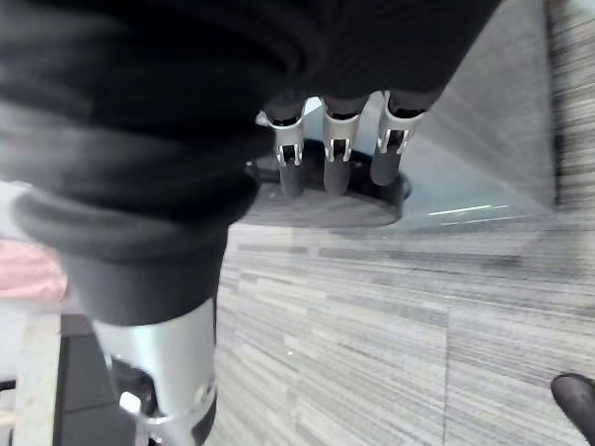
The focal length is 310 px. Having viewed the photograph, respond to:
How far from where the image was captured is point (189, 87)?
5.1cm

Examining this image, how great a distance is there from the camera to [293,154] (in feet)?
0.508

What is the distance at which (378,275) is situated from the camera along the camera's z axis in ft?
2.392

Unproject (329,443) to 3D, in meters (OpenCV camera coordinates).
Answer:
(0.081, 0.569, 0.777)

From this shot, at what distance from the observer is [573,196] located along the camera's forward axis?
481mm

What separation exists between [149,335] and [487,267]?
603 millimetres

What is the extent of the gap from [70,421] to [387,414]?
1.323 m

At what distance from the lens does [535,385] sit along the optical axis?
1.544 feet

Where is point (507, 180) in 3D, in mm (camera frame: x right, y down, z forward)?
(242, -49, 375)

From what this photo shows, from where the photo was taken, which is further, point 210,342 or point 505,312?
point 505,312

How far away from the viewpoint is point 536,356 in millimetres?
477

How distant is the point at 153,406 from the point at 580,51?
0.706m

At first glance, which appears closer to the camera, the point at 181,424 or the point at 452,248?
the point at 181,424

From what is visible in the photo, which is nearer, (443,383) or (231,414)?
(443,383)

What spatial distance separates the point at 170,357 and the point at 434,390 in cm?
65.0

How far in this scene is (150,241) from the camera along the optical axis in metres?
0.060

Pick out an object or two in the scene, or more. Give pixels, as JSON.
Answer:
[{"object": "dark washer door", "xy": [320, 201]}]

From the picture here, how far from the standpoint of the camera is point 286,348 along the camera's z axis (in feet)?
3.212
